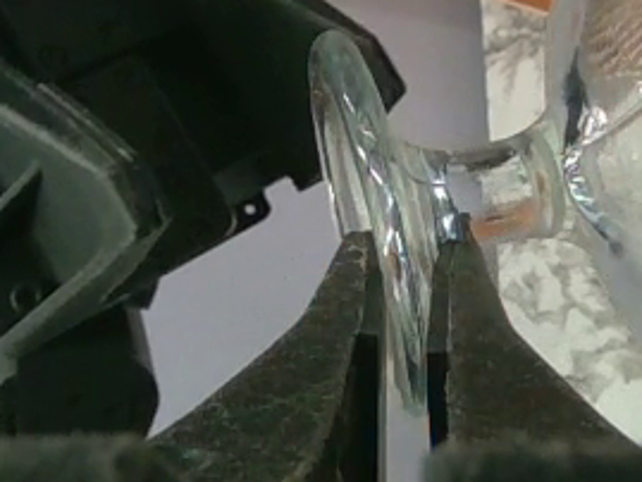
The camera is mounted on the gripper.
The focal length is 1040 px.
How far away does the point at (390, 251) sit from the point where this was shot? Reply in plain English.
Answer: The point at (390, 251) sits 136 mm from the camera.
Quick sanity check: the point at (237, 32) more than 490 mm out from the camera? Write 1 for yes and 0 for no.
Answer: 0
Give me the depth of the point at (165, 122). Reply in plain English.
Answer: From the lens, the point at (165, 122) is about 249 mm away.
